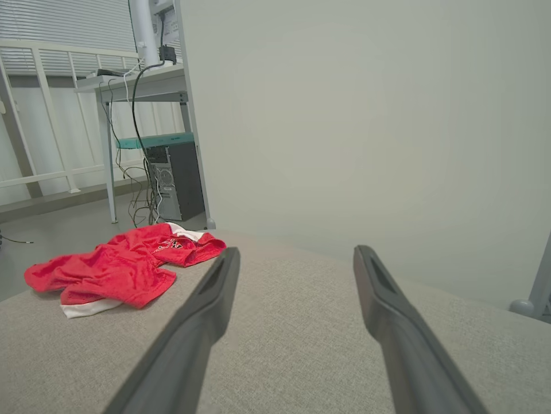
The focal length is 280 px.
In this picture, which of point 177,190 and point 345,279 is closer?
point 345,279

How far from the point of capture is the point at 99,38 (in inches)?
71.60

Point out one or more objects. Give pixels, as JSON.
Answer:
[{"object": "garment", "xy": [121, 267]}]

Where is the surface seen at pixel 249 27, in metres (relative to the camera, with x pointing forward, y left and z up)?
(0.774, 0.067, 0.467)

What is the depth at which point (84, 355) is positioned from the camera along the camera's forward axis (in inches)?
11.05

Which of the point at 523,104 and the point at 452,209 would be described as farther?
the point at 452,209

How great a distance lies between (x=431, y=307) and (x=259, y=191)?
649 mm

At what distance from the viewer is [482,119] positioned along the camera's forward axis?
1.627 feet

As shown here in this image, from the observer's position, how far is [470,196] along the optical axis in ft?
1.74

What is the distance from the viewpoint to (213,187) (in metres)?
1.03

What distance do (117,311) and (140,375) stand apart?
0.34 metres

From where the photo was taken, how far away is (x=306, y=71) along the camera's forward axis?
700mm

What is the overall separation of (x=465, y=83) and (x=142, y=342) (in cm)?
63.9

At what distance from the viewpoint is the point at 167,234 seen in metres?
0.56

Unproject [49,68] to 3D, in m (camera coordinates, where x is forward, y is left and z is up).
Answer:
(1.696, 1.280, 0.785)

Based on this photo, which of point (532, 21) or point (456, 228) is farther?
point (456, 228)

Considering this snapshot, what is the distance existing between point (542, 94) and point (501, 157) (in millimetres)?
112

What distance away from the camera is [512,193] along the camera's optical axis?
0.49 m
